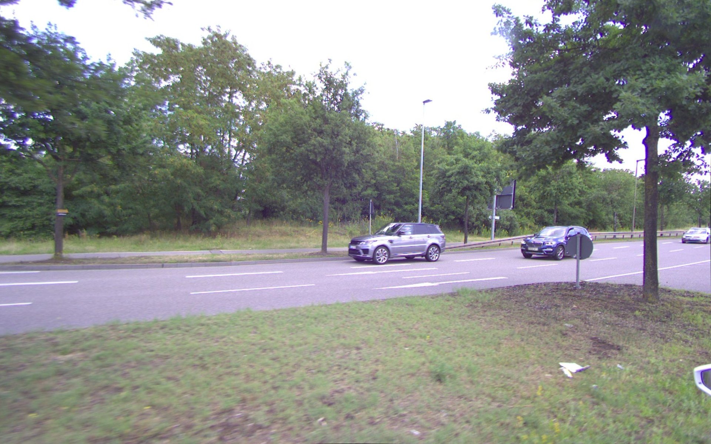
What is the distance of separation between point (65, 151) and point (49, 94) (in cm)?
1281

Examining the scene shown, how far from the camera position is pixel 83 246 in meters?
17.3

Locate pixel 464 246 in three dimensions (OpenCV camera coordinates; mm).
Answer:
(6733, 1346, 23080)

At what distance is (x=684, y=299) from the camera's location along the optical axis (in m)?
7.15

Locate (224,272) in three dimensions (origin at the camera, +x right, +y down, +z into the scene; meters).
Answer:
(-4.51, 1.56, 12.32)

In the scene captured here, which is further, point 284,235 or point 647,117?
point 284,235

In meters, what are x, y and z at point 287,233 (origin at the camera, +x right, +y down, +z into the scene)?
(-5.24, 0.63, 26.96)

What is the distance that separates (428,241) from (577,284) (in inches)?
329

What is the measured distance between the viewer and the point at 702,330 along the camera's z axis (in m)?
5.26

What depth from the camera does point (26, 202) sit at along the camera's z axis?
69.0ft

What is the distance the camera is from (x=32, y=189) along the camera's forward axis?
22086 millimetres

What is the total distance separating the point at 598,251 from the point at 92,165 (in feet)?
87.7

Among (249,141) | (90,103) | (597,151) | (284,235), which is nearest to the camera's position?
(90,103)

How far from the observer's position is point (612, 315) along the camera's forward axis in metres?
6.17

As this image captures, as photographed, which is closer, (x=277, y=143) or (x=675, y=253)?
(x=277, y=143)

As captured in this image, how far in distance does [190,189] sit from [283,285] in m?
15.0

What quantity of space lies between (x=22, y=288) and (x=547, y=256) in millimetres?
20815

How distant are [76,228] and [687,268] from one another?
31124 mm

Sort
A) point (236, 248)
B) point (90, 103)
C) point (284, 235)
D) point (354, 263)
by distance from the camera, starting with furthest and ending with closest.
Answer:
point (284, 235), point (236, 248), point (354, 263), point (90, 103)

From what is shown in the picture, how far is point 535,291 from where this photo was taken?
7.95 metres

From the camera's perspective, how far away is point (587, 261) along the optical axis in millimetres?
16545

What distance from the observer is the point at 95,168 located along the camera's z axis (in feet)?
48.3

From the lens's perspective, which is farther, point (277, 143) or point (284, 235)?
point (284, 235)
